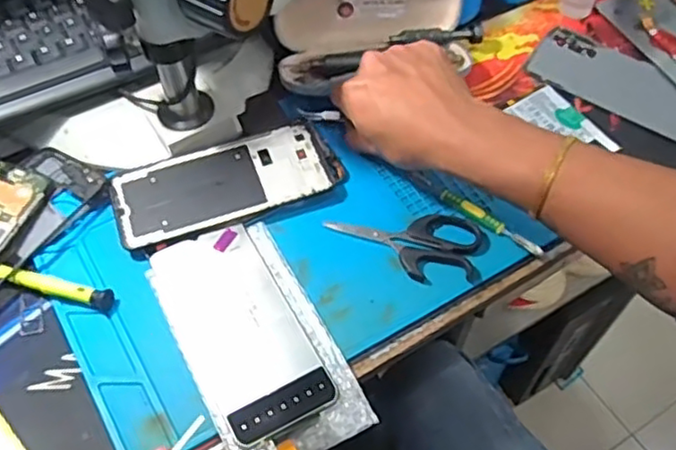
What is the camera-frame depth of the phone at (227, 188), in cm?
50.4
